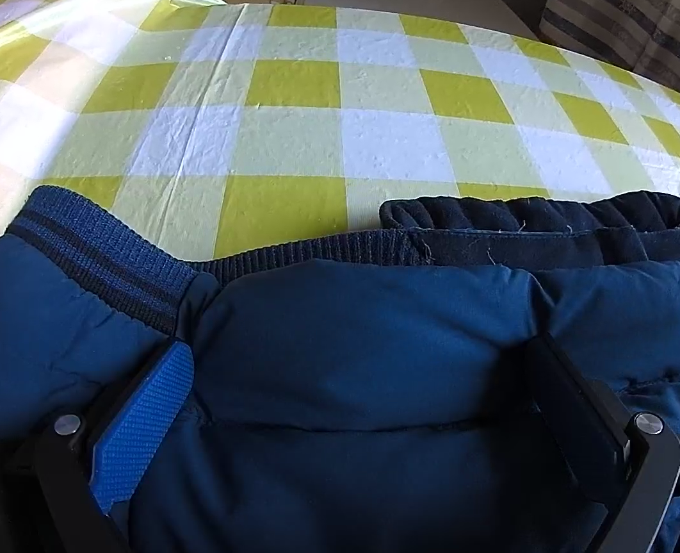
[request] Is it more than 100 millimetres from the camera to the yellow-and-white checked bedspread at (293, 109)? Answer yes or no.
[reply] yes
[request] Between the blue padded jacket at (357, 384) and the surface at (340, 242), which is at greater depth?
[reply] It would be the surface at (340, 242).
[request] Is the surface at (270, 217) nearer to the camera than the surface at (345, 415), or the other way round?
[reply] The nearer one is the surface at (345, 415).
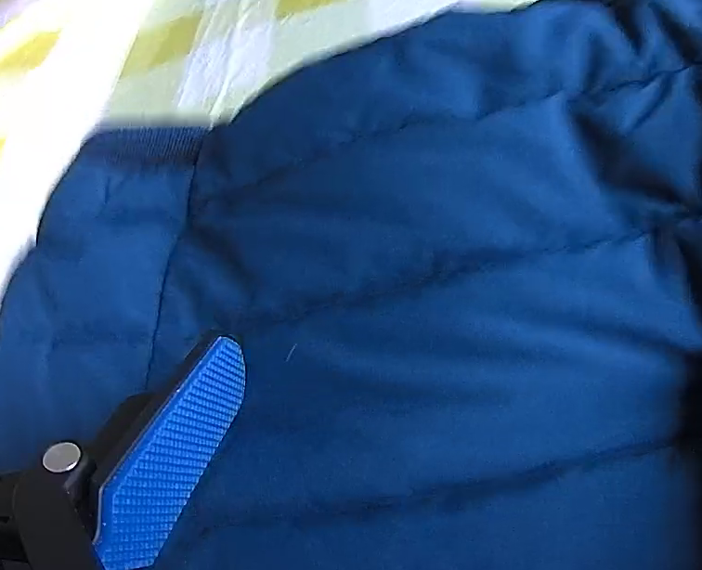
[request] Is it more than 100 millimetres from the camera to the surface at (265, 101)? Answer yes or no.
[reply] yes
[request] Between the surface at (247, 247) and the surface at (620, 107), which is at greater depth?
[reply] It would be the surface at (247, 247).
[request] Is the surface at (60, 317) nearer to the camera than the blue coat at (575, 213), or the other way round?
[reply] The nearer one is the blue coat at (575, 213).
